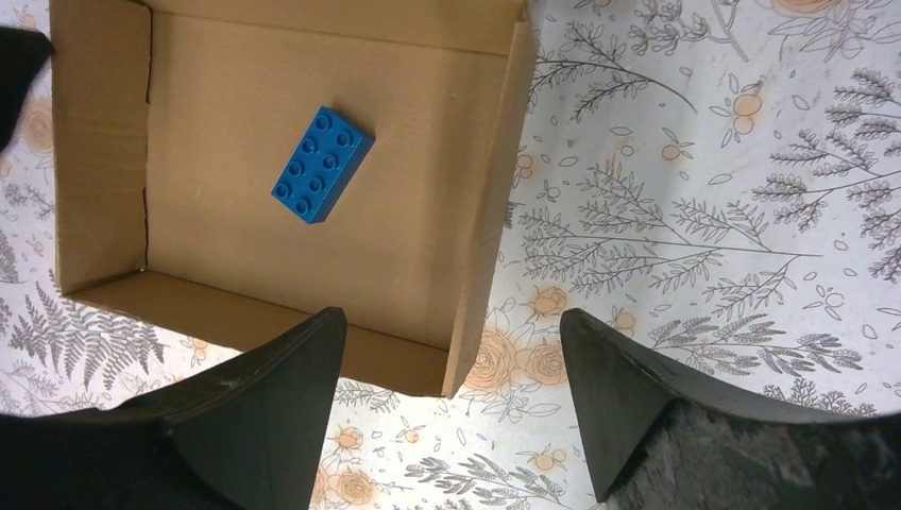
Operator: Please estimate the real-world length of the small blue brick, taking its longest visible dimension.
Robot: 0.064 meters.
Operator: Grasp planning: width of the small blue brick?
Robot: 0.036 meters.
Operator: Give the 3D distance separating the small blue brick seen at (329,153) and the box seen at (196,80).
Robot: 0.118 meters.
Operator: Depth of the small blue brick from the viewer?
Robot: 0.273 meters.
